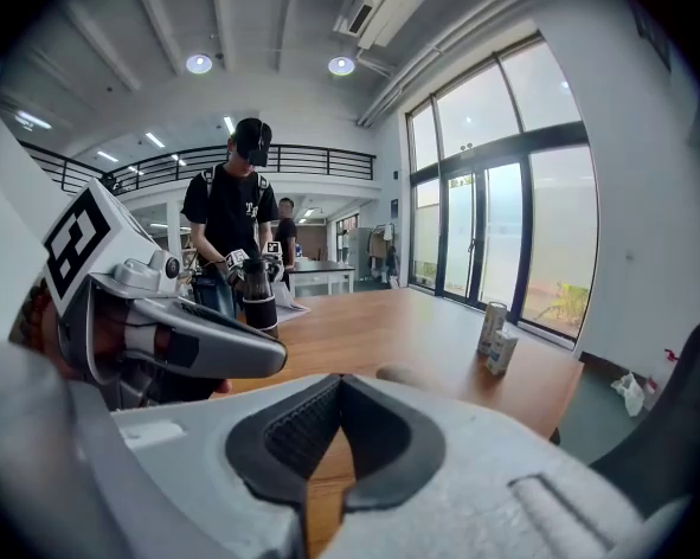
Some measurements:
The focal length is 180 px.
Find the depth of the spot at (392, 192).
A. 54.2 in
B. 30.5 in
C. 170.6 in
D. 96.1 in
C. 170.6 in
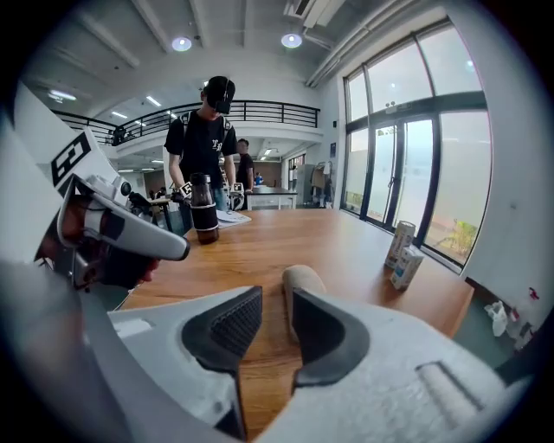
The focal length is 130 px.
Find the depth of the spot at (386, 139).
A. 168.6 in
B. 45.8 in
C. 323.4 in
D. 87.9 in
D. 87.9 in
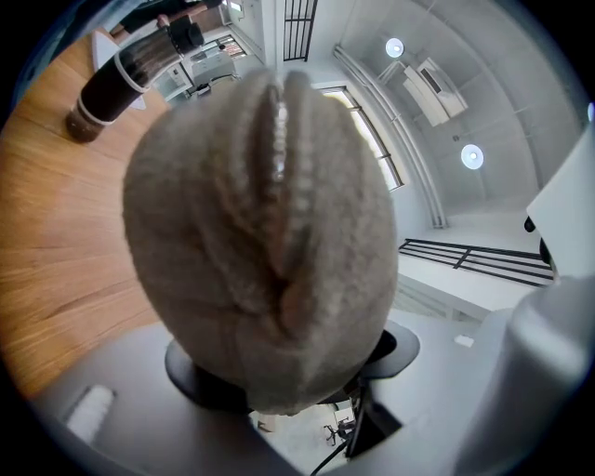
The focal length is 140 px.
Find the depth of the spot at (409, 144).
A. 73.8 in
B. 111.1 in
B. 111.1 in
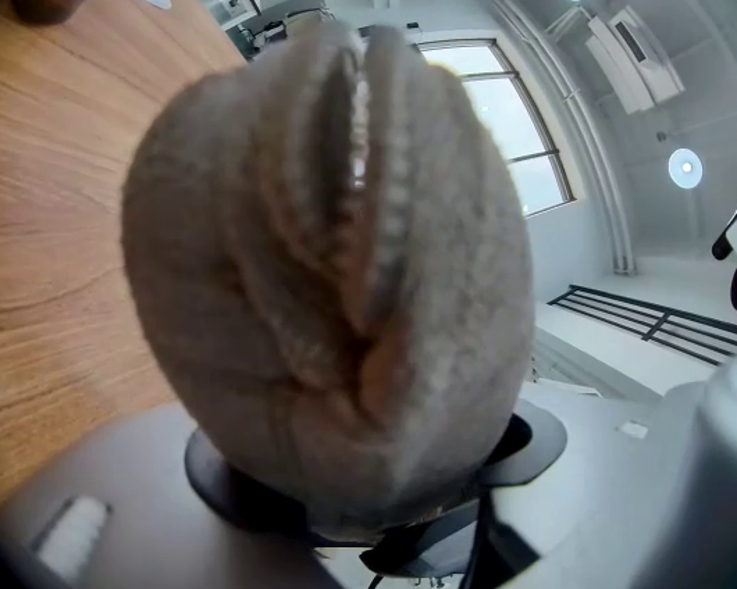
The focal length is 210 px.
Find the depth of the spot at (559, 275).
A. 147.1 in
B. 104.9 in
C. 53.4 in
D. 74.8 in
B. 104.9 in
